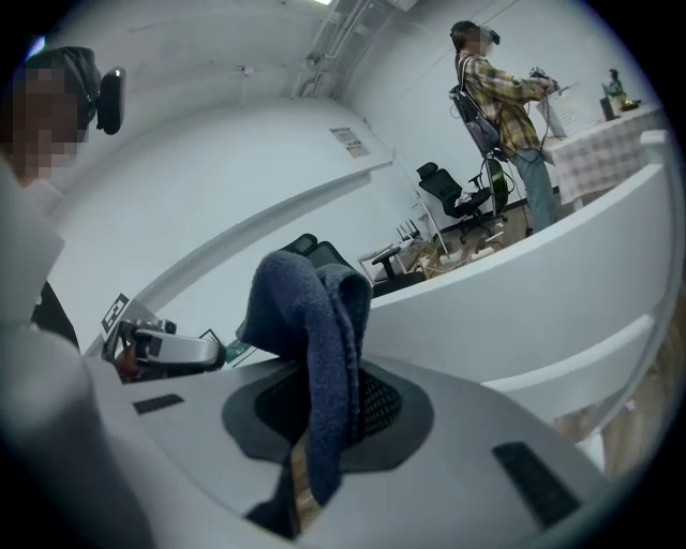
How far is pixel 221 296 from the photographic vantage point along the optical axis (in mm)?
1110

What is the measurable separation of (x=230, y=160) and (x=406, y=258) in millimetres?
1761

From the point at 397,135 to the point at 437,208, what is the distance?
126.9 cm

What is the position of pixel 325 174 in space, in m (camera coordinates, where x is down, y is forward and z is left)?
(-1.064, 1.563, 0.125)

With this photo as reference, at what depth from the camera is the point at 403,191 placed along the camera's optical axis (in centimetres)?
225.6

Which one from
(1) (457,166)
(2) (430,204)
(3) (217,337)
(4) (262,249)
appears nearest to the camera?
(3) (217,337)

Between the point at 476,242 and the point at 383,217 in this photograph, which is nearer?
the point at 476,242

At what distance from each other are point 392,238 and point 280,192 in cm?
145.9

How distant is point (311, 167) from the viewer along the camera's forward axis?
1.500m

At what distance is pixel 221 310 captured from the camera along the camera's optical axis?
3.588 ft

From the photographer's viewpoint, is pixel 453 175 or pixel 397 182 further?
pixel 397 182

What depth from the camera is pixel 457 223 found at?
202.3cm

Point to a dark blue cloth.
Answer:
[311, 321]

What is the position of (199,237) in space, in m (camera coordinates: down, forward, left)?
(-0.273, 0.974, 1.009)

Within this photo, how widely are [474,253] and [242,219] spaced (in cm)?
214.8

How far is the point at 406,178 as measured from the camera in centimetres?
226.4

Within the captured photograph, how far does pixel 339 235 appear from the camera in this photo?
1.677 m

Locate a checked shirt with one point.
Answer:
[503, 91]

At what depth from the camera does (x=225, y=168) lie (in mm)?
1106
